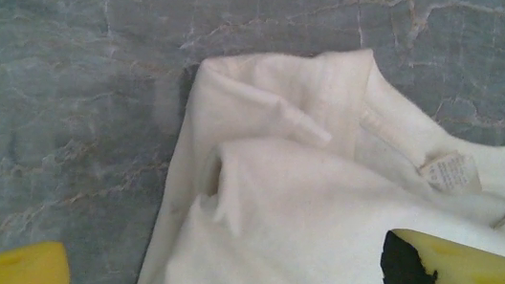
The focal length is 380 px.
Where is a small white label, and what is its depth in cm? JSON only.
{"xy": [450, 172], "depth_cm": 23.4}
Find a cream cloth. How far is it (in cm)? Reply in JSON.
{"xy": [281, 236], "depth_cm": 14.8}
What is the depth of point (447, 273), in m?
0.066
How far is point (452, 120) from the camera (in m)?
0.233
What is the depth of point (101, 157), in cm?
18.3
